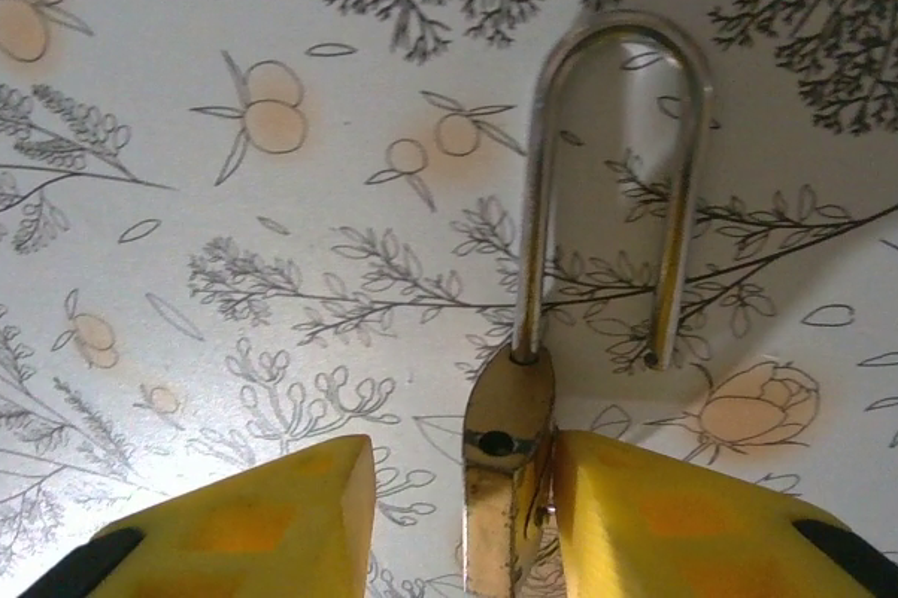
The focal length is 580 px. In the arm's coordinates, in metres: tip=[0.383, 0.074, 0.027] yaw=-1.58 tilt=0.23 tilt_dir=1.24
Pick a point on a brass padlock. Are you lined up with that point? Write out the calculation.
Brass padlock: pixel (507, 479)
Going straight down, the gripper lands at: (463, 461)
Offset right in the image ≈ 0.008 m
Offset up in the image ≈ 0.006 m, ignoring height (the point only appears below the landing spot because of the viewpoint)
Image right, in the arm's axes = (cos(yaw), sin(yaw)) = (cos(-1.58), sin(-1.58)) = (-0.009, -1.000)
Image up, in the arm's axes = (-sin(yaw), cos(yaw)) = (1.000, -0.009)
Move = offset right × image right + offset up × image up = 0.008 × (-0.009, -1.000) + 0.006 × (1.000, -0.009) = (0.006, -0.008) m
New position = tip + move = (0.383, 0.074) + (0.006, -0.008) = (0.389, 0.066) m
Length of the move = √(0.006² + (-0.008)²) = 0.010 m
Lined up (within 0.02 m)? 0.010 < 0.02, so yes
